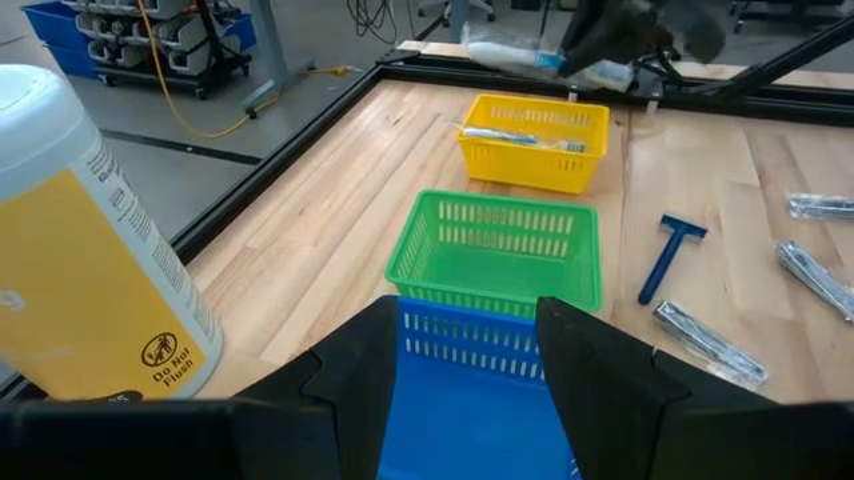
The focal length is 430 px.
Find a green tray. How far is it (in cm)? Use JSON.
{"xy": [494, 252], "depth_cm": 40.3}
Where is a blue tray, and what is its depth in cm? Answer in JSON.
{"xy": [473, 428], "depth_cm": 28.4}
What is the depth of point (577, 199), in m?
0.460
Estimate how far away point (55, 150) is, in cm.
19.7
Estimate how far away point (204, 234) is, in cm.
43.2
